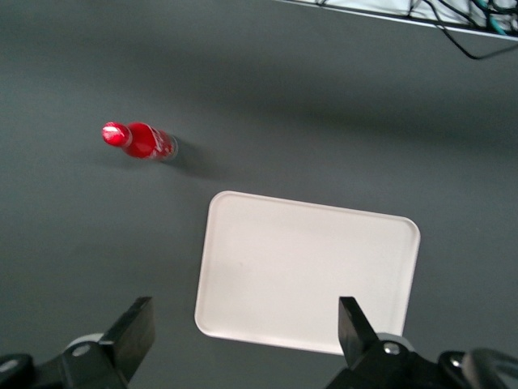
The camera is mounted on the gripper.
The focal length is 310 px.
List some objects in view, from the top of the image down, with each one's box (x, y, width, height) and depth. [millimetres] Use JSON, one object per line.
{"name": "red bottle", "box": [102, 122, 76, 38], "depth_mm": 417}
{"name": "white rectangular tray", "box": [195, 191, 225, 163], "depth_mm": 565}

